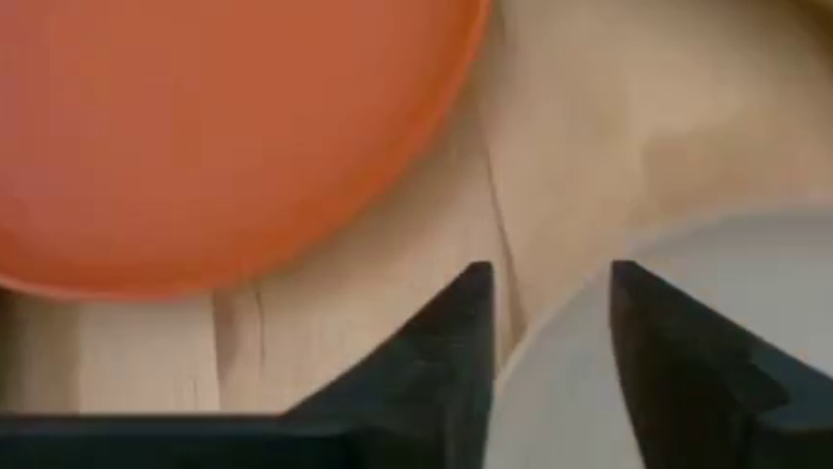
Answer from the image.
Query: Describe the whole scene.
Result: A large, round orange plate or tray is partly visible at the upper left, and a pale grey round one is at the lower right. Both are on a light, wood-like surface with a few dark lines. The gripper's dark fingers reach in from the bottom edge, and the picture is somewhat blurry.
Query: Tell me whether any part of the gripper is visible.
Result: Yes, the gripper's two fingers can be seen at the bottom of the photo.
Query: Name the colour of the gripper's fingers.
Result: Black
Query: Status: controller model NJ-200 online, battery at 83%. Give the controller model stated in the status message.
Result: NJ-200
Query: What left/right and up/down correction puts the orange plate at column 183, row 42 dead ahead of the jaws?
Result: Left 119 mm, then up 26 mm
